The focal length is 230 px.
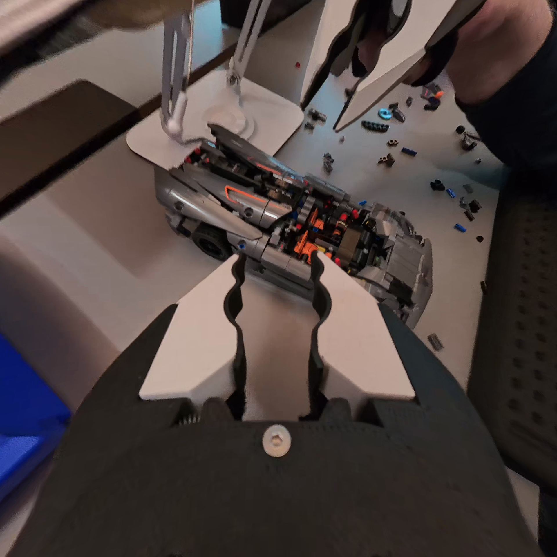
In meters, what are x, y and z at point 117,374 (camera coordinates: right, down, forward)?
(-0.046, 0.027, 0.067)

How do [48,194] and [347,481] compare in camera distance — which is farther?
[48,194]

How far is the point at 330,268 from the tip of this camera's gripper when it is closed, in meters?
0.046

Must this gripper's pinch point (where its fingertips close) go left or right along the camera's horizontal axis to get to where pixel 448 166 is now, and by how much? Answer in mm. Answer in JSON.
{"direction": "right", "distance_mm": 275}

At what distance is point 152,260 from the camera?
0.246m

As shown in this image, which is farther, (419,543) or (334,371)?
(334,371)

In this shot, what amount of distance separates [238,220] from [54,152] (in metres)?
0.260

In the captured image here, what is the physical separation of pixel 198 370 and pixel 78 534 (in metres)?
0.034

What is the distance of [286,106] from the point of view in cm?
37.1

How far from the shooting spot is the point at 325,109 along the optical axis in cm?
38.9

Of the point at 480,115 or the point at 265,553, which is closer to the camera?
the point at 265,553

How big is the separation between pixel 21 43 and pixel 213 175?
0.122m

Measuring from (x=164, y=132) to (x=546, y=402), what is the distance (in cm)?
52.5

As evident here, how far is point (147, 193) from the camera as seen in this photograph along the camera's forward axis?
0.277 m

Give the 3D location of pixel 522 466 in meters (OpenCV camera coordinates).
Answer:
(0.213, 0.164, 0.204)

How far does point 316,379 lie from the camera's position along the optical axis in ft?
0.243

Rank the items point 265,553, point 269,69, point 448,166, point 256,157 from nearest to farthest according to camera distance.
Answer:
point 265,553
point 256,157
point 448,166
point 269,69

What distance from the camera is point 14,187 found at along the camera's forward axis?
0.834 ft

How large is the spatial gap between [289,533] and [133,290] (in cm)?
24.4

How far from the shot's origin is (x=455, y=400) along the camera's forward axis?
2.37 inches

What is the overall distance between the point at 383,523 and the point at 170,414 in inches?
1.90

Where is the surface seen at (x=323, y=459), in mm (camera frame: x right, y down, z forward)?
(9, 36, 46)

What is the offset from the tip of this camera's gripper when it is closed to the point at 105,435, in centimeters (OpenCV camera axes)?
(-4.0, 5.1, -9.8)

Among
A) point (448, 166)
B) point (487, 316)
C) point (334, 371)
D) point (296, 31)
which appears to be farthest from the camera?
point (296, 31)

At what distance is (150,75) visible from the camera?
1.169 feet

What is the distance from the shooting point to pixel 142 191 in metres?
0.277

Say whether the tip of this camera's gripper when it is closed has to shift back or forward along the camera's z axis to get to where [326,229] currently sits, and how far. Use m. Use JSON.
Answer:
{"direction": "forward", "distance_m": 0.102}
